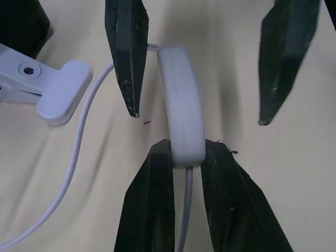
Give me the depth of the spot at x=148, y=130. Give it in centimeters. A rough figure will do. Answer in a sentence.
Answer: In camera coordinates, the spot at x=148, y=130 has a depth of 17 centimeters.
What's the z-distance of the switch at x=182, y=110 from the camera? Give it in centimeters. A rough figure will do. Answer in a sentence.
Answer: In camera coordinates, the switch at x=182, y=110 has a depth of 8 centimeters.
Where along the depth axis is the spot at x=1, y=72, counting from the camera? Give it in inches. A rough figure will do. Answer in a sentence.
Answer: In camera coordinates, the spot at x=1, y=72 has a depth of 7 inches.
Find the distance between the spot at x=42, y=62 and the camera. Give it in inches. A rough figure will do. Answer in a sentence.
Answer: The range from the camera to the spot at x=42, y=62 is 9 inches.
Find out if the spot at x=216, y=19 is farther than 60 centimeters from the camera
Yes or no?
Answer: No
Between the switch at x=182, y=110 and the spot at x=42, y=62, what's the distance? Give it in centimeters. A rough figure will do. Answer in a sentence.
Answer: The vector from the switch at x=182, y=110 to the spot at x=42, y=62 has a length of 23 centimeters.
